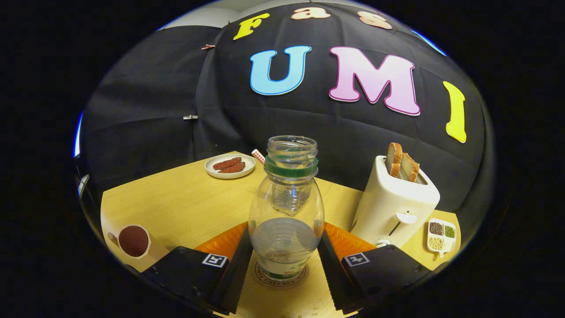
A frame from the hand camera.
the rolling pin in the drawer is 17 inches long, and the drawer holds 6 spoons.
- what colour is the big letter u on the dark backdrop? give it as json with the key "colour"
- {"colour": "blue"}
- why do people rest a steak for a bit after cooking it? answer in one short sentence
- resting helps the meat keep more of its juices when it's cut.
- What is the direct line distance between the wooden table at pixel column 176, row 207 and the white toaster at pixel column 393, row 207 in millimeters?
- ~465 mm
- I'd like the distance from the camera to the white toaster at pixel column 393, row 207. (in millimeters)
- ~151 mm
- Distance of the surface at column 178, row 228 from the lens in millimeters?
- ~225 mm
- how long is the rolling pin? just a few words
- 17 inches long
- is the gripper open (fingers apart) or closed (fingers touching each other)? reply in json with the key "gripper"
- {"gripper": "open"}
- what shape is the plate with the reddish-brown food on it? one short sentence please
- the plate is round.
